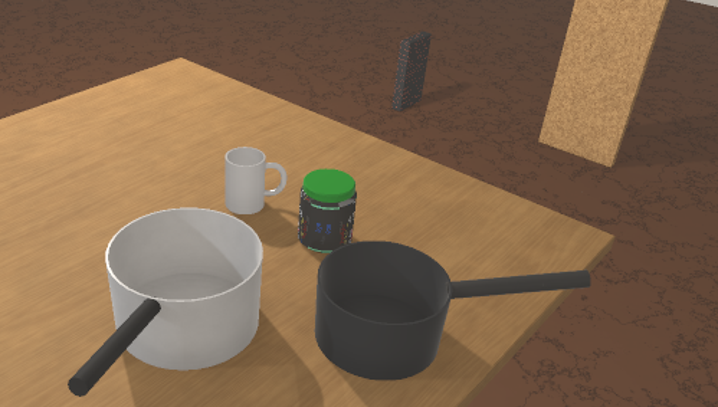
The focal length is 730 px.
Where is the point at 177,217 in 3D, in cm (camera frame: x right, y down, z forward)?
(-25.3, 2.0, 99.5)

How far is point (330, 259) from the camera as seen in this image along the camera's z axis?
0.973 meters

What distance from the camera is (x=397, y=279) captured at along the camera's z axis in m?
1.033

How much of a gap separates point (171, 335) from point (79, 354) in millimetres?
139

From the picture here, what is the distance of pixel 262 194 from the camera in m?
1.203

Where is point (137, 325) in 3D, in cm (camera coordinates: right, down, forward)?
(-24.4, 13.5, 78.0)

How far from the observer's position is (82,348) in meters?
0.903

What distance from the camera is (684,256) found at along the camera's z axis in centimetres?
243.4

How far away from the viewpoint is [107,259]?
34.63 inches

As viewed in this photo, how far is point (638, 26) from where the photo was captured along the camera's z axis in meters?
2.631

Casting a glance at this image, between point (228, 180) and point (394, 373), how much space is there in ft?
1.453

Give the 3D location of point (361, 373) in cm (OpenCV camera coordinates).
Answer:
(0.2, 21.2, 91.6)

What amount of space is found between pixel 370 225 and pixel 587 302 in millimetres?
1189

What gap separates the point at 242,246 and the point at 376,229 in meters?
0.278

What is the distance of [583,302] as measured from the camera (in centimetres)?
218.4

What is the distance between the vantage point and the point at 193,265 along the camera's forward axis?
1.042 meters
